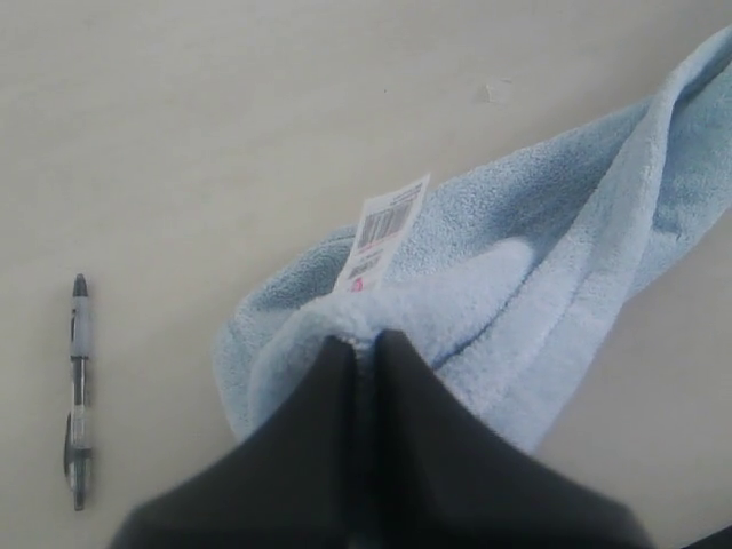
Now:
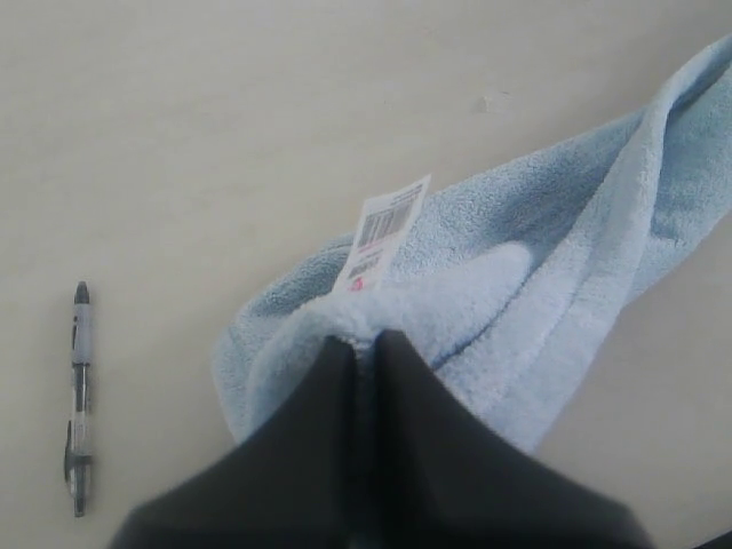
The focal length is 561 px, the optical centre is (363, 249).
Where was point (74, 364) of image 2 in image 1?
[73, 357]
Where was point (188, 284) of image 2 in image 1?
[187, 276]
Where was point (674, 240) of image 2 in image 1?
[676, 234]
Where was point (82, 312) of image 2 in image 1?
[81, 305]
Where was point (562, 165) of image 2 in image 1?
[565, 157]
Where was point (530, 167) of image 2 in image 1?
[533, 160]
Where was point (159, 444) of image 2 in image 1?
[159, 437]
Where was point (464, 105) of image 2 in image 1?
[467, 95]
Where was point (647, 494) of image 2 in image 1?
[647, 490]
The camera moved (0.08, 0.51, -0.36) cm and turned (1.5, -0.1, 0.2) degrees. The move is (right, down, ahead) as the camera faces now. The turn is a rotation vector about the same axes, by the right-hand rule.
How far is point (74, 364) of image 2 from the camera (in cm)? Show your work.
Match in image 1: (73, 357)
Lens distortion: small
With the camera's turn undone = (73, 357) rotated by (-1.5, 0.1, -0.2) degrees = (73, 373)
Disparity in y = 373 − 364 = 9 px, too small to triangulate
Estimated depth ≈ 35.7 cm
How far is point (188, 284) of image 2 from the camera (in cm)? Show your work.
Match in image 1: (187, 276)
Lens distortion: small
With the camera's turn undone = (187, 276) rotated by (-1.5, 0.1, -0.2) degrees = (188, 291)
Disparity in y = 291 − 284 = 7 px, too small to triangulate
Estimated depth ≈ 37.7 cm
